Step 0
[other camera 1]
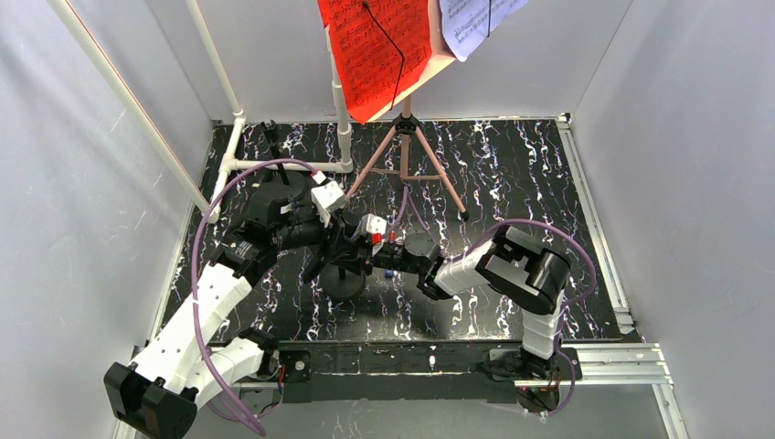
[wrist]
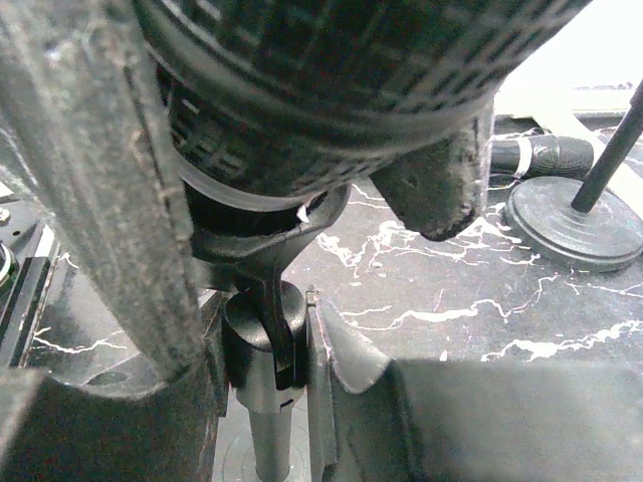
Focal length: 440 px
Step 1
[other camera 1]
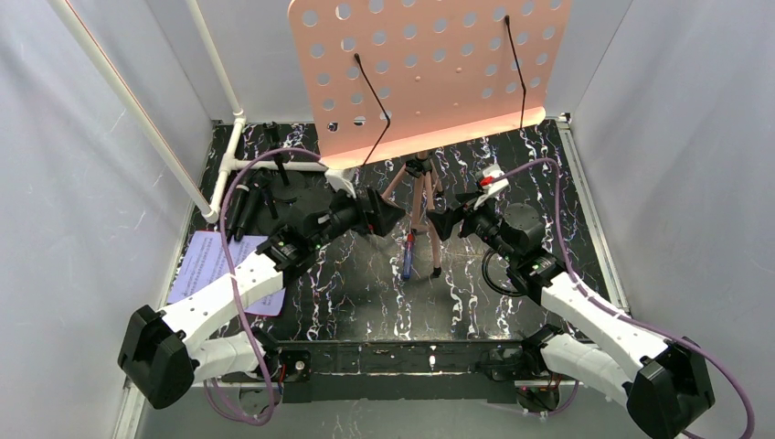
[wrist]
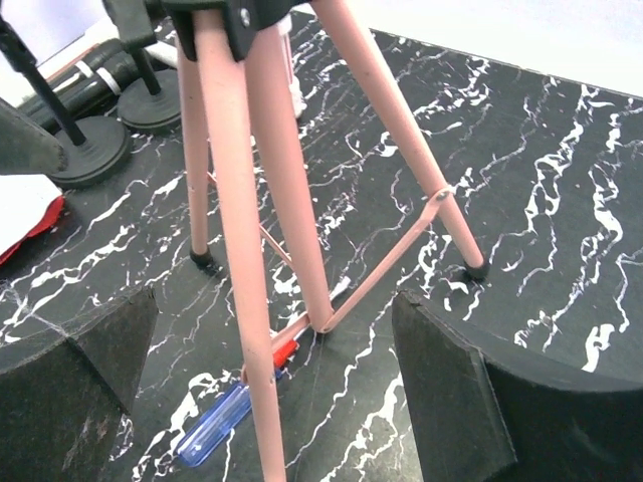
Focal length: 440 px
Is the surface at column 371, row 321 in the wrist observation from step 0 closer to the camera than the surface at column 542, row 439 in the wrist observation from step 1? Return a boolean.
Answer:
False
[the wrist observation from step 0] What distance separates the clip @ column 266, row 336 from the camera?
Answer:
Approximately 10.1 centimeters
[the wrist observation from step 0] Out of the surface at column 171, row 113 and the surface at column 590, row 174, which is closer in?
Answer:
The surface at column 171, row 113
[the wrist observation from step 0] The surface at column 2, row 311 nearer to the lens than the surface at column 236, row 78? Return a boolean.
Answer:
False
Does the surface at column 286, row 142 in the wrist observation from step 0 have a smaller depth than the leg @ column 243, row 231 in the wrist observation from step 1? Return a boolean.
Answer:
True
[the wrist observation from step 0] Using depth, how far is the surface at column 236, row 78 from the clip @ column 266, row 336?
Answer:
Approximately 6.7 centimeters
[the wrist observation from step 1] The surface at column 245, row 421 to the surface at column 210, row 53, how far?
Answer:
Approximately 28.5 centimeters
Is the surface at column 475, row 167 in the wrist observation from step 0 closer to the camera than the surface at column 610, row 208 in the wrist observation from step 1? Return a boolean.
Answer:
True
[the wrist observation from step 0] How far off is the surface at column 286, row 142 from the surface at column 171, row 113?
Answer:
Approximately 1.5 centimeters
